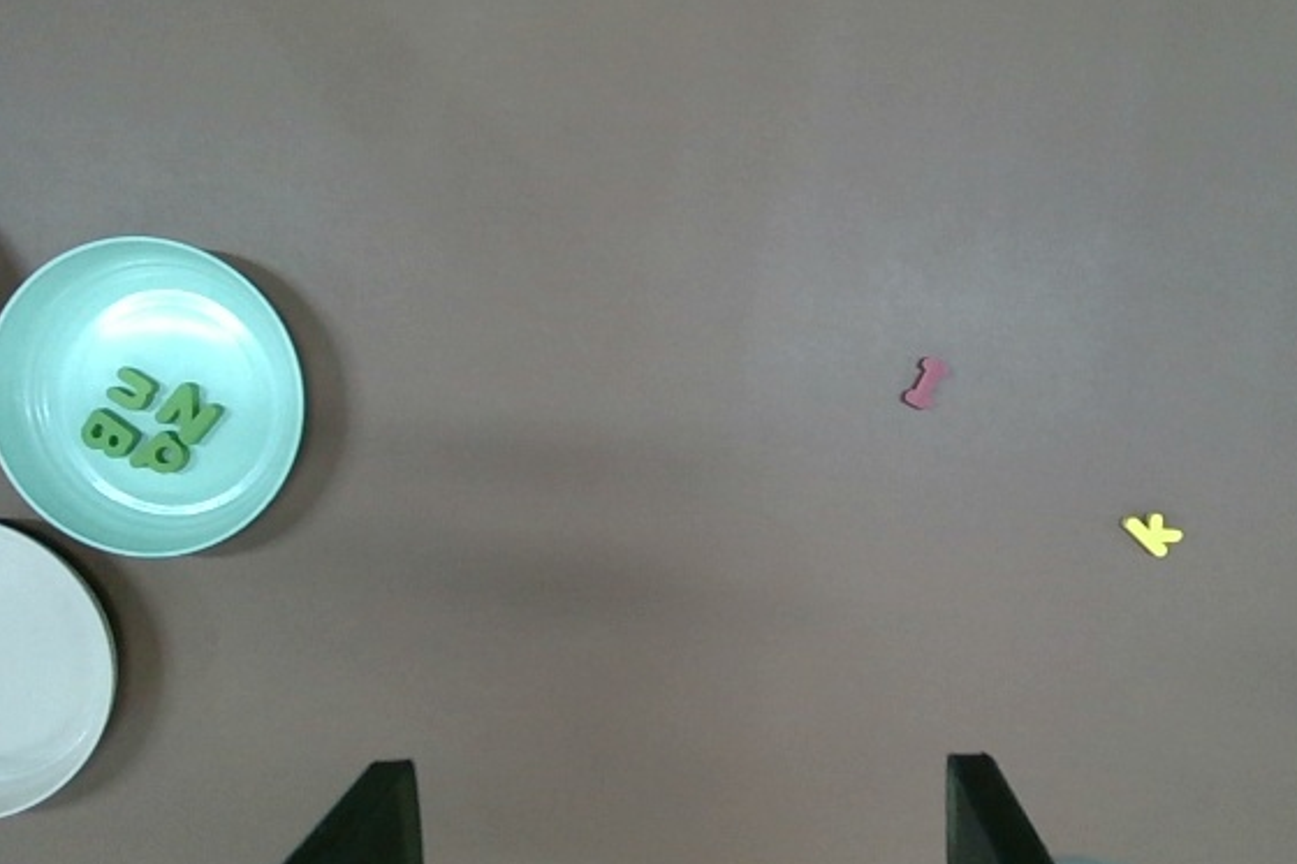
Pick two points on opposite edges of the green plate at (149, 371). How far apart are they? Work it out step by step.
Physical span ≈ 19.7 cm
Opposite edges: (151, 239), (151, 554)
Span in the image = 554 - 239 = 315 px
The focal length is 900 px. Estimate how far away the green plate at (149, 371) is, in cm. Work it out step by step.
Depth = focal length * physical span / span in the image = 900 * 19.7 / 315 = 56.3 cm
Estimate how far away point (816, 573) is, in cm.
58.4
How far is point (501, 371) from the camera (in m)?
0.57
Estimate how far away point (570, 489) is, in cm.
58.1
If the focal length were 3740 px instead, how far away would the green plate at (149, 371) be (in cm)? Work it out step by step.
Depth = focal length * physical span / span in the image = 3740 * 19.7 / 315 = 233.9 cm
